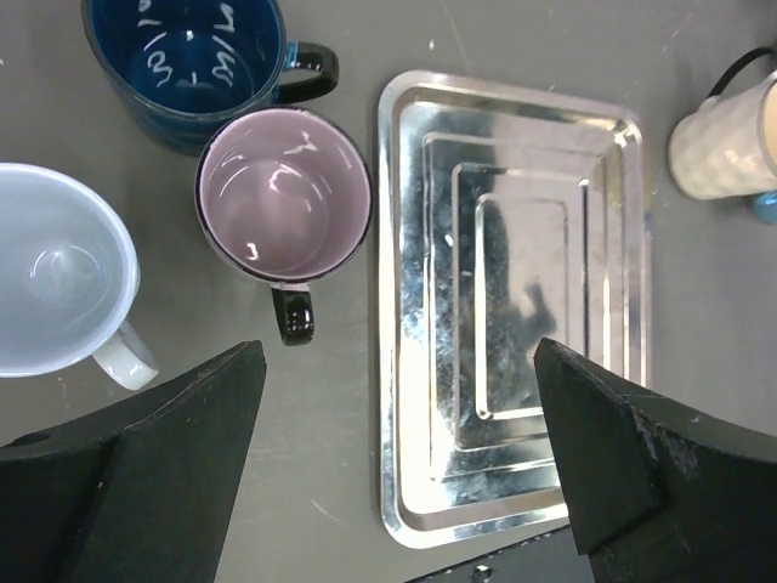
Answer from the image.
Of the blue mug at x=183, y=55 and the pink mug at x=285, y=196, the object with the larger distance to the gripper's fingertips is the blue mug.
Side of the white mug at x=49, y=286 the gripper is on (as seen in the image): right
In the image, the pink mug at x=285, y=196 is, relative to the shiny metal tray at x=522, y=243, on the left.
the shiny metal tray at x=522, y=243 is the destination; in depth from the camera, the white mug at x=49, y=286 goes farther
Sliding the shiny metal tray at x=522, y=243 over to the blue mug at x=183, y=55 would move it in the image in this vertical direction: up.
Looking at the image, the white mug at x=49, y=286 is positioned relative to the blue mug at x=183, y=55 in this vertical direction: down.
